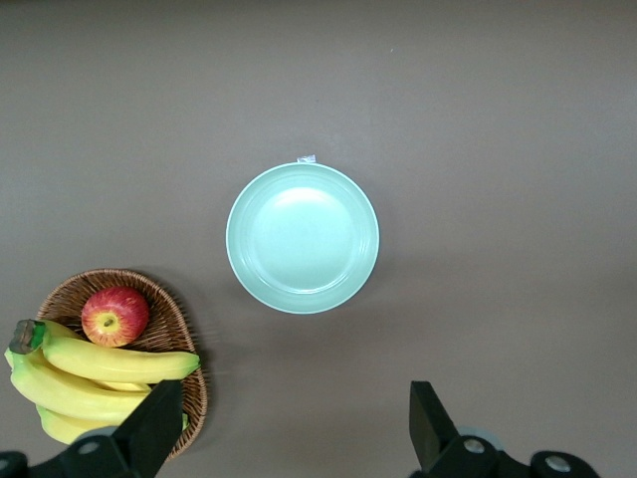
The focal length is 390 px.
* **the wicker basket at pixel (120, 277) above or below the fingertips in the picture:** above
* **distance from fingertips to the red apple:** 38 centimeters
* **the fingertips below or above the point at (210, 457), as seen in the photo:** above
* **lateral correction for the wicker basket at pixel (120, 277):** left
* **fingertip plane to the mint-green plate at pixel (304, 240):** 36 centimeters
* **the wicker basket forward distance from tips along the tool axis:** 33 centimeters
